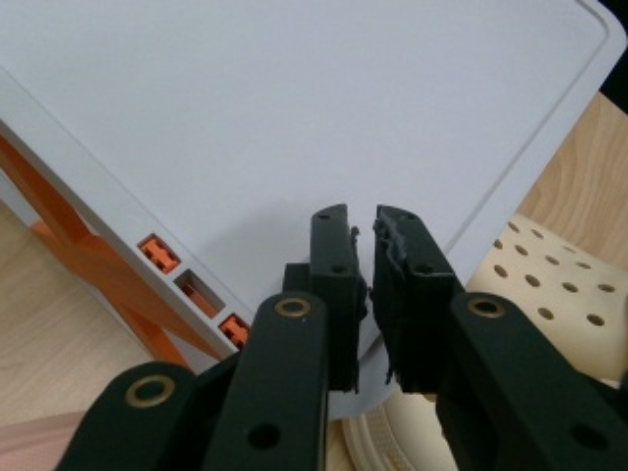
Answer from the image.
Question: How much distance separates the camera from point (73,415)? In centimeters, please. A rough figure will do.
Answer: 21 centimeters

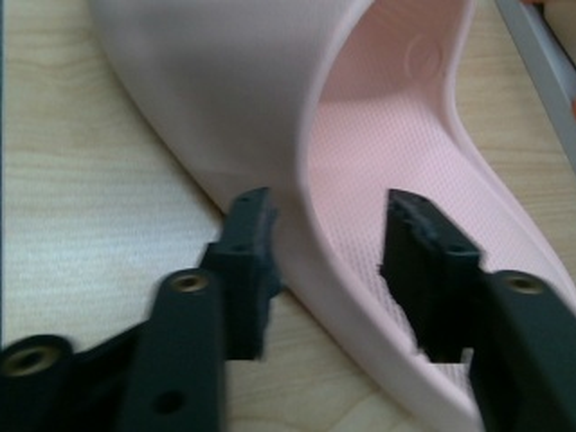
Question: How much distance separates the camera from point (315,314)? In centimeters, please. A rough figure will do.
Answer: 14 centimeters

